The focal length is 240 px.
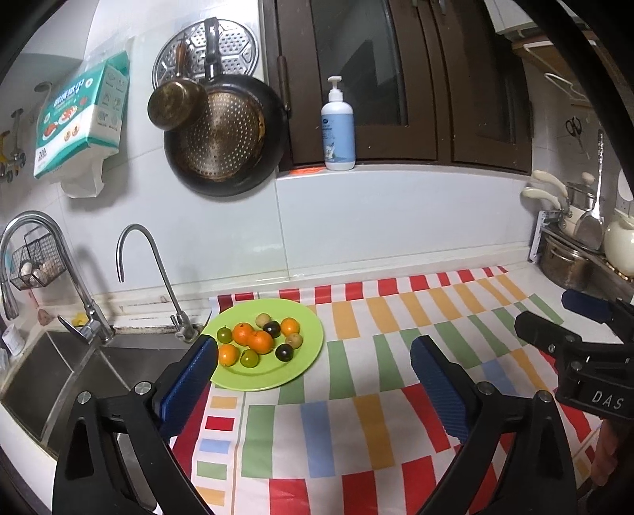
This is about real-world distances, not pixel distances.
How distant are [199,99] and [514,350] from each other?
656 mm

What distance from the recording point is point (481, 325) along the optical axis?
0.366m

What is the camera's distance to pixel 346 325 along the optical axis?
421 mm

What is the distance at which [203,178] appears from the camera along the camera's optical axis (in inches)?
14.19

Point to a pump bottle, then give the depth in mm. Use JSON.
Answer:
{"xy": [338, 131], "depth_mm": 385}

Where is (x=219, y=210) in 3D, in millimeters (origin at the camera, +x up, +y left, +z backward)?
(112, 179, -427)

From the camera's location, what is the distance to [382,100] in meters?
0.421

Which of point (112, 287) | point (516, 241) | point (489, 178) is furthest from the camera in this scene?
point (516, 241)

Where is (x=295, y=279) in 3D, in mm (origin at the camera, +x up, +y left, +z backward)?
(-22, 38, -497)

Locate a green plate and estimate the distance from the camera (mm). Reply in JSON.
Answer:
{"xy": [305, 341], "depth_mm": 381}

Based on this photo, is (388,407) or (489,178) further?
(489,178)

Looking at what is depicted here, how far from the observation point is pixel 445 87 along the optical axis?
38.9 centimetres

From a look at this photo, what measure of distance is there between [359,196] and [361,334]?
0.252 m

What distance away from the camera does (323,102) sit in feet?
1.343

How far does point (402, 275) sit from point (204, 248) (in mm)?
424

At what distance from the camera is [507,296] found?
41.8 centimetres

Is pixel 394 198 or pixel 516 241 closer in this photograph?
pixel 394 198

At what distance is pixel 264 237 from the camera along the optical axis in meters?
0.462

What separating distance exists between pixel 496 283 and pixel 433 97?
46.5cm

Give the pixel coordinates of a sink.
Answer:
(60, 376)
